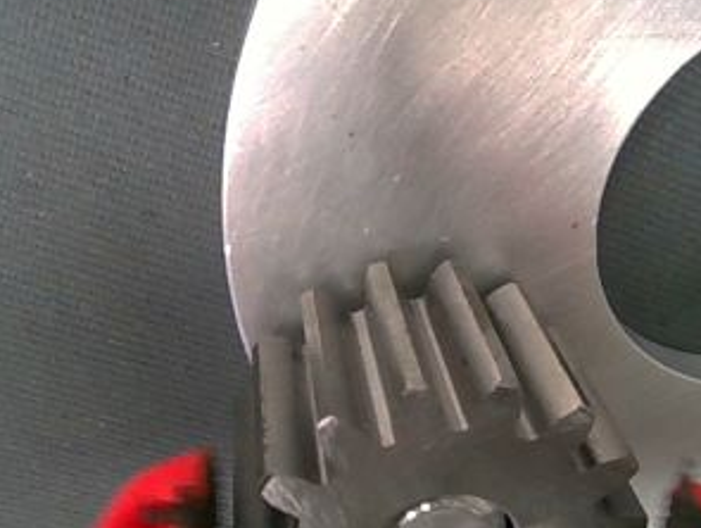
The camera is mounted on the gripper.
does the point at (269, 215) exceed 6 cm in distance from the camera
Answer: Yes
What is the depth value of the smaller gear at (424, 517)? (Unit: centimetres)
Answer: 9.0 cm
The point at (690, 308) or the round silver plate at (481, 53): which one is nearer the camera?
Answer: The round silver plate at (481, 53)
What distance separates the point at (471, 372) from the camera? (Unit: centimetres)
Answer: 8.9 cm
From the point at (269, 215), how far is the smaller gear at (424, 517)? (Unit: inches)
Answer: 1.5 in
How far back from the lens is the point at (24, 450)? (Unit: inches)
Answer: 5.0 in
